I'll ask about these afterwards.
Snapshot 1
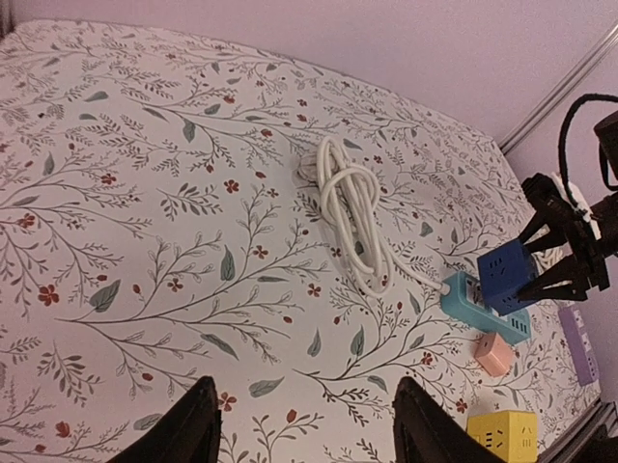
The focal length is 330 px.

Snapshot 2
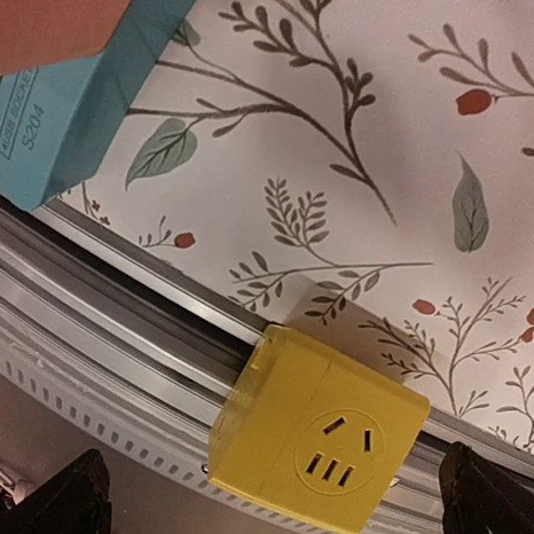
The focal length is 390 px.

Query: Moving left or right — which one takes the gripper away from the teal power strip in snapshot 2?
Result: right
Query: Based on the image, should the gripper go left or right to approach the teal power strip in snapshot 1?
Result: right
